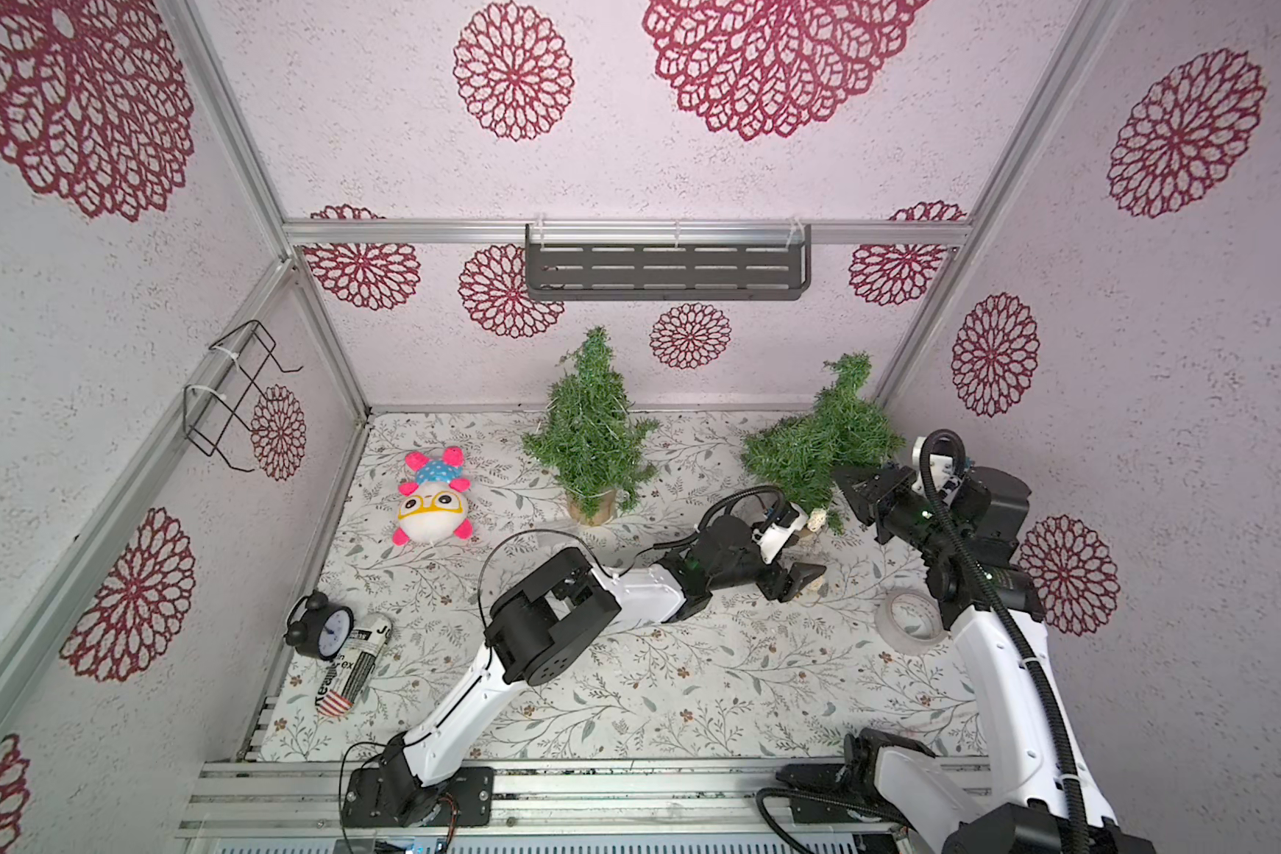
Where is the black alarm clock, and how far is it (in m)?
(307, 616), 0.844 m
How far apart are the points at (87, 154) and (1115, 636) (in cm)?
137.1
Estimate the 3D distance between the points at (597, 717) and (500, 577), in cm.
29.0
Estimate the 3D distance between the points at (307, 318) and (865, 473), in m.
1.007
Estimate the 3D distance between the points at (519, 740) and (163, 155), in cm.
92.6
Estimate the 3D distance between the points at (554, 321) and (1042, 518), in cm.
89.5
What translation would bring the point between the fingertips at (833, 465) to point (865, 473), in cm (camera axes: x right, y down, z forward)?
2.8, 1.0, -3.3
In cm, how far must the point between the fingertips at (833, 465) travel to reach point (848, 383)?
12.1
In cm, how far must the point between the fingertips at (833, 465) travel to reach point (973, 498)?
19.4
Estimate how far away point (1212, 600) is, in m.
0.604
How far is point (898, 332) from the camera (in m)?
1.135
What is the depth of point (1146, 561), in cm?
67.9
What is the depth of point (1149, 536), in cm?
67.2
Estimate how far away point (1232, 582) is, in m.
0.588
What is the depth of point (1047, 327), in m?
0.825
